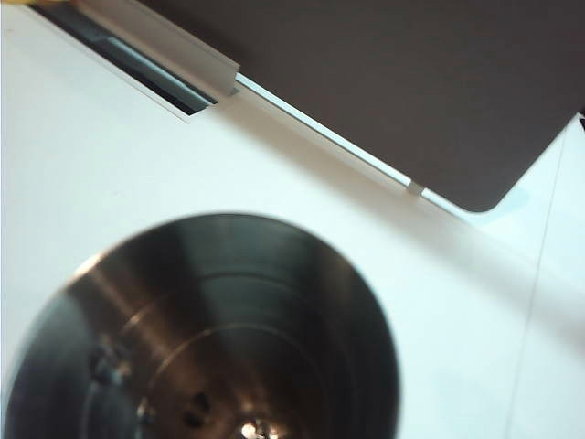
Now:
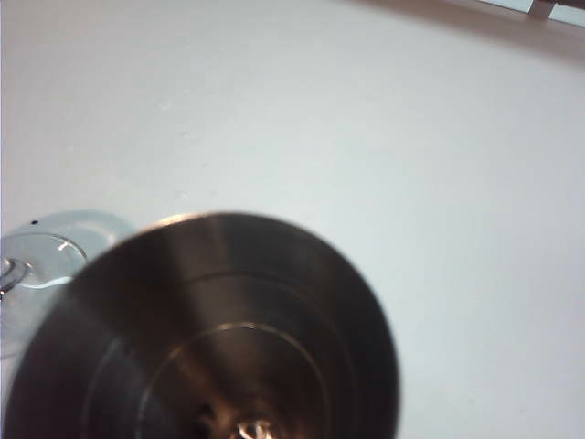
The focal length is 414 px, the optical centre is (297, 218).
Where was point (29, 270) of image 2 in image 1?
out of view
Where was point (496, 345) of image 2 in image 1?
out of view
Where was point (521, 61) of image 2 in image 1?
[388, 246]
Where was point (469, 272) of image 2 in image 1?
out of view
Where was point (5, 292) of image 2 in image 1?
out of view
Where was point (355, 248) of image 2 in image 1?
out of view
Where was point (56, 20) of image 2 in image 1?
out of view
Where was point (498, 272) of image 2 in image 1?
out of view
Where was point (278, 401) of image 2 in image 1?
moved
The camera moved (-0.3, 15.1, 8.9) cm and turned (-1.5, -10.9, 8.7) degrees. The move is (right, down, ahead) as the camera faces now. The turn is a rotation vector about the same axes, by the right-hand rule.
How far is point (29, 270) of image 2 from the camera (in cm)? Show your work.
Same point in image 1: out of view, so can't triangulate
Depth ≈ 21.4 cm
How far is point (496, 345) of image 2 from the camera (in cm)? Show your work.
Same point in image 1: out of view, so can't triangulate
Depth ≈ 20.1 cm
